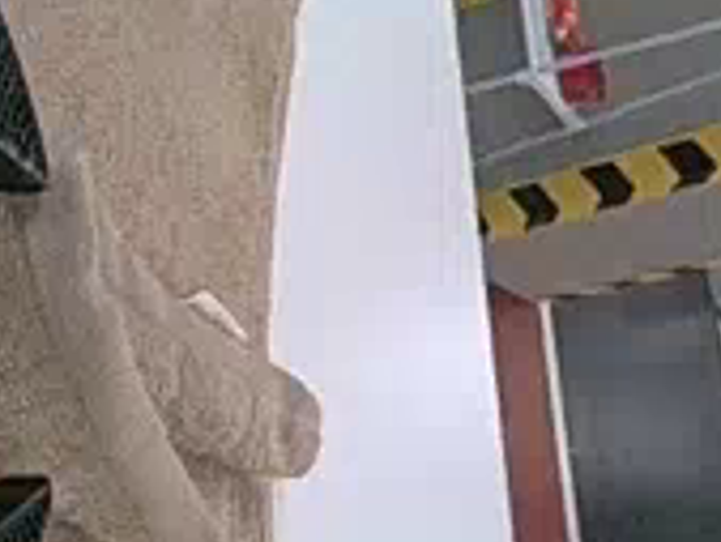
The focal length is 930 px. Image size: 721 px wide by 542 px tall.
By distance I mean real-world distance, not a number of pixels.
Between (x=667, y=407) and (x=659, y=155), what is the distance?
283.8 centimetres

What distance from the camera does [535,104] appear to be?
2.31 metres

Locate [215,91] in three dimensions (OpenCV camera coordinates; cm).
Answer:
(-5.0, -6.1, 32.5)

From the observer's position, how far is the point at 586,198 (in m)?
2.26

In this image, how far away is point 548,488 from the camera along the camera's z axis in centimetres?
296.3

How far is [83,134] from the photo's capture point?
0.887 feet

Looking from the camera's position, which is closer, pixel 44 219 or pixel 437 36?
pixel 44 219

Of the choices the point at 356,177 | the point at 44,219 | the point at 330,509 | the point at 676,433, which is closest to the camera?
the point at 44,219

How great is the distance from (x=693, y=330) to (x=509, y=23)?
3721 mm

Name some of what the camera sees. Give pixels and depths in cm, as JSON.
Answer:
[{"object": "towel", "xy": [100, 14], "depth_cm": 28.9}]

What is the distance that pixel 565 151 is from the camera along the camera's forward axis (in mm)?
2257

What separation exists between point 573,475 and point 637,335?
143.0cm

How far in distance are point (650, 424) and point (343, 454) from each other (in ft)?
13.64

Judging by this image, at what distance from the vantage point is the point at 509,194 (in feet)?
7.66

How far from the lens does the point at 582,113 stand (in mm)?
2229

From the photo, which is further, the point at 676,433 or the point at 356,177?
the point at 676,433

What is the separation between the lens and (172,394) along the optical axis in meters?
0.25

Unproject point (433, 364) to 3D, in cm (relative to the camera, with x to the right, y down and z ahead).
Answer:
(3.7, 4.8, 46.5)
